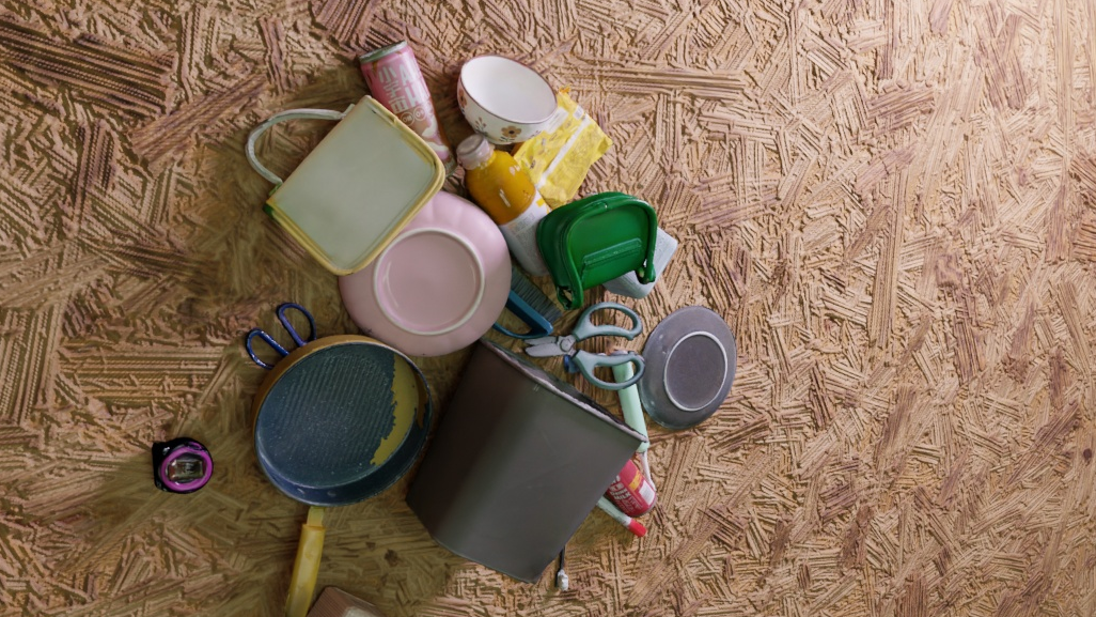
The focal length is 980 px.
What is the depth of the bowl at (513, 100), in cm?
110.3
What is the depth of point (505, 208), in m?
1.093
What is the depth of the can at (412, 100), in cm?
105.8
